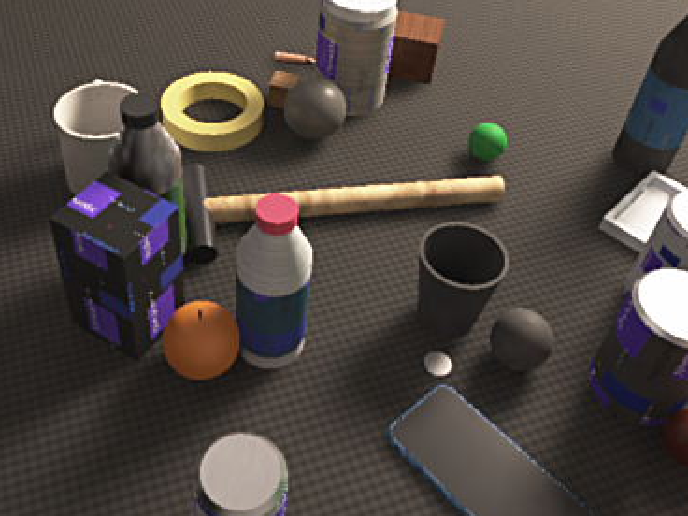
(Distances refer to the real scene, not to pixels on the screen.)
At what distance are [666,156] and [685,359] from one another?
12.86 inches

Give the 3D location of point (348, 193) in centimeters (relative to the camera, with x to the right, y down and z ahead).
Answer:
(0.4, -6.3, 76.2)

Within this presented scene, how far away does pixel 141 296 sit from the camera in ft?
1.95

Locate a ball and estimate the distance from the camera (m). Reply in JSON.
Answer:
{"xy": [487, 141], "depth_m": 0.825}

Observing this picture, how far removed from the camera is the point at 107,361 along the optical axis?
638 mm

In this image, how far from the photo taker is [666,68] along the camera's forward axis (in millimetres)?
773

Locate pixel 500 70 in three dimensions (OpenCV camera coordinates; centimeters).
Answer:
(19.2, -23.3, 97.4)

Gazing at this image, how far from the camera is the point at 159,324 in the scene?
0.65m

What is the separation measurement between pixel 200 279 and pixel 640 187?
17.99 inches

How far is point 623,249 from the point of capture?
785mm

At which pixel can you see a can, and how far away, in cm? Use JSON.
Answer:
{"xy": [240, 515], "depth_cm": 43.1}

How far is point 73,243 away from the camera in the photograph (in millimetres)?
569

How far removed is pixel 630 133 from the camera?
840 mm

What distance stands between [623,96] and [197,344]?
0.63 meters

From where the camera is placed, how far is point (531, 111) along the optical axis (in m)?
0.92
